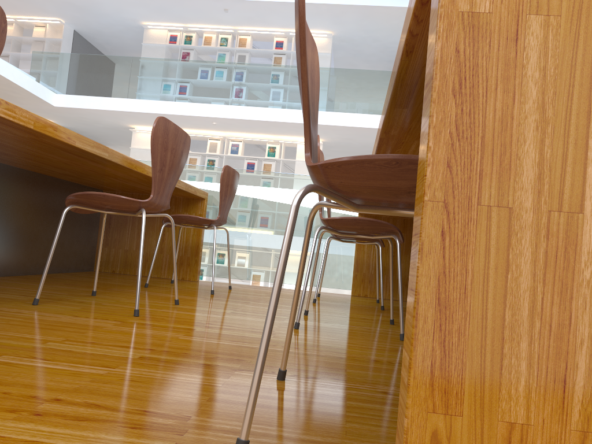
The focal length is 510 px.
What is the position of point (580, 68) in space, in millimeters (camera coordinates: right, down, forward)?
(204, -110, 369)

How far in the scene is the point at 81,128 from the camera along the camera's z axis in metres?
10.4

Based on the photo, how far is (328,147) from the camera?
10.0 metres

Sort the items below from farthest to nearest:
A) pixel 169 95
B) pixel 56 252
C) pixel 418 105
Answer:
1. pixel 169 95
2. pixel 56 252
3. pixel 418 105

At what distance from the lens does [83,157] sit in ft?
6.70

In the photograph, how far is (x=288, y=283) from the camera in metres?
3.54

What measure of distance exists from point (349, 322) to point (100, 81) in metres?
8.14

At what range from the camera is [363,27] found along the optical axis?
9.15 metres

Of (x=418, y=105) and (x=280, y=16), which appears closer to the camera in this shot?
(x=418, y=105)

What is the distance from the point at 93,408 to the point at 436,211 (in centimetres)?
64

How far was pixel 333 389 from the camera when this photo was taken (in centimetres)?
102

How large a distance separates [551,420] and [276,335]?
4.18 ft

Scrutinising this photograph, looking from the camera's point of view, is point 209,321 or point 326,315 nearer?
point 209,321

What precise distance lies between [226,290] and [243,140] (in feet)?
23.1

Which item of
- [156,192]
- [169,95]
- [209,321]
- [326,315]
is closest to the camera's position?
[209,321]

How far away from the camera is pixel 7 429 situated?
667 millimetres

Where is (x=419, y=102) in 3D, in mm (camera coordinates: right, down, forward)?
(226, -218, 938)

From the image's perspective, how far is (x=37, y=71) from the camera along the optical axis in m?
8.95

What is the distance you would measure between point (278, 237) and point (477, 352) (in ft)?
10.5

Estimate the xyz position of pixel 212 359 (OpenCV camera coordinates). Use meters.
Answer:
(-0.19, 0.32, 1.18)

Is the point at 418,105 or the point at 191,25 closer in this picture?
the point at 418,105

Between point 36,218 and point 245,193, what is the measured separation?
1.33 meters

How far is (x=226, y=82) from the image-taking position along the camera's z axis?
28.2 feet
